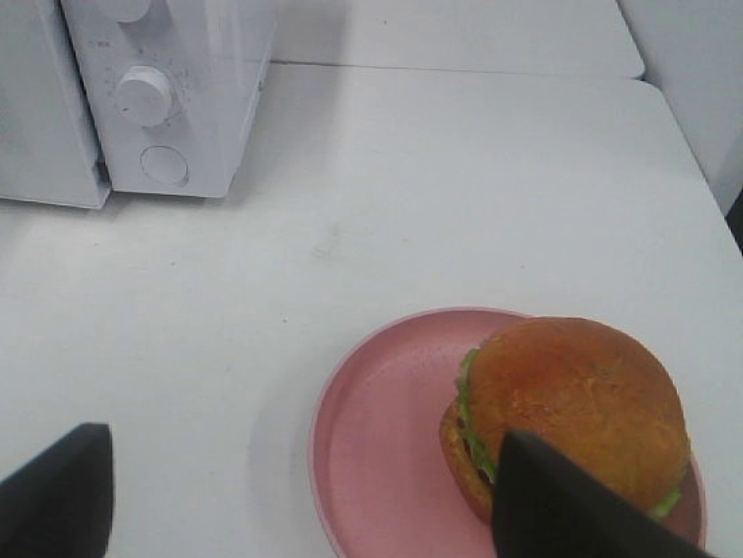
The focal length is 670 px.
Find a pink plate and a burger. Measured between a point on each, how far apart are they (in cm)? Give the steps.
Pink plate: at (377, 488), depth ≈ 36.7 cm
Burger: at (570, 407), depth ≈ 29.4 cm
Offset across the image ≈ 9.4 cm
Depth offset = 36.7 − 29.4 = 7.3 cm
Straight-line distance = √(offset across the image² + depth offset²) = √(9.4² + 7.3²) = 11.9 cm
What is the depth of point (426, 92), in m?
0.656
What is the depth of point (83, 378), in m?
0.430
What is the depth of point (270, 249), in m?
0.511
